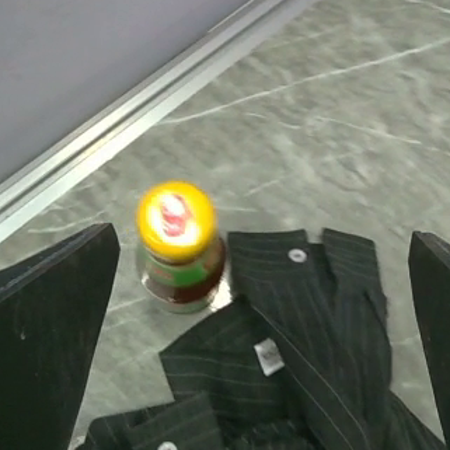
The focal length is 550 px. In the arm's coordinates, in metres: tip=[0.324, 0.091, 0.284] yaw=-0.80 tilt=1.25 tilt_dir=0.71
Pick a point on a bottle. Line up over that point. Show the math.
Bottle: at (181, 257)
Where the gripper would land: (205, 329)
Gap right in the picture ~ -0.021 m
Gap up in the picture ~ 0.012 m
Picture right, in the arm's axes = (cos(yaw), sin(yaw)) = (cos(-0.80), sin(-0.80)) = (0.697, -0.717)
Picture up, in the arm's axes = (-sin(yaw), cos(yaw)) = (0.717, 0.697)
Move = gap right * picture right + gap up * picture up = -0.021 * (0.697, -0.717) + 0.012 * (0.717, 0.697) = (-0.006, 0.023) m
Goal = tip + move = (0.324, 0.091) + (-0.006, 0.023) = (0.318, 0.114) m
Distance to move = sqrt((-0.006)**2 + 0.023**2) = 0.024 m
Lined up before the move (within 0.02 m)? 0.024 >= 0.02, so no
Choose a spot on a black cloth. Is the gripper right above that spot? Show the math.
Black cloth: at (311, 435)
Where the gripper would land: (205, 329)
Gap right in the picture ~ 0.057 m
Gap up in the picture ~ -0.062 m
Picture right, in the arm's axes = (cos(yaw), sin(yaw)) = (cos(-0.80), sin(-0.80)) = (0.697, -0.717)
Picture up, in the arm's axes = (-sin(yaw), cos(yaw)) = (0.717, 0.697)
Move = gap right * picture right + gap up * picture up = 0.057 * (0.697, -0.717) + (-0.062) * (0.717, 0.697) = (-0.005, -0.084) m
Goal = tip + move = (0.324, 0.091) + (-0.005, -0.084) = (0.319, 0.007) m
Distance to move = sqrt((-0.005)**2 + (-0.084)**2) = 0.084 m
Lined up (within 0.02 m)? 0.084 >= 0.02, so no
